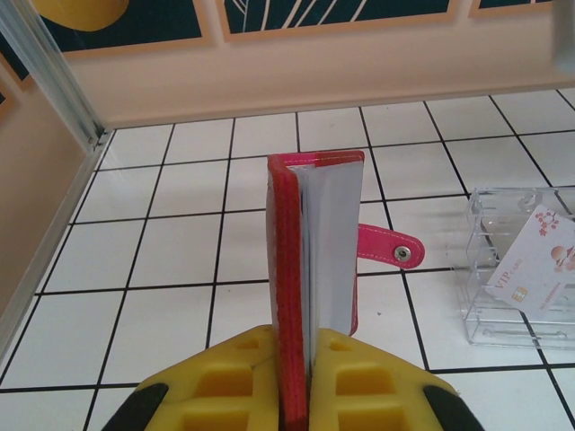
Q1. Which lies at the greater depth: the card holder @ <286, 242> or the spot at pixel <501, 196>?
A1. spot at pixel <501, 196>

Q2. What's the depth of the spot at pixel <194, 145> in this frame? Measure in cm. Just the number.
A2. 53.6

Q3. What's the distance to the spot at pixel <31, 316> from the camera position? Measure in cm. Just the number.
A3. 37.8

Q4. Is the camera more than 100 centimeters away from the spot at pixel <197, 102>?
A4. no

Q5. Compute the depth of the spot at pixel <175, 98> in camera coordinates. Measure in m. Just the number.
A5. 0.592

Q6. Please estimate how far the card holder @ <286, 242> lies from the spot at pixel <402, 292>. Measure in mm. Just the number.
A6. 323

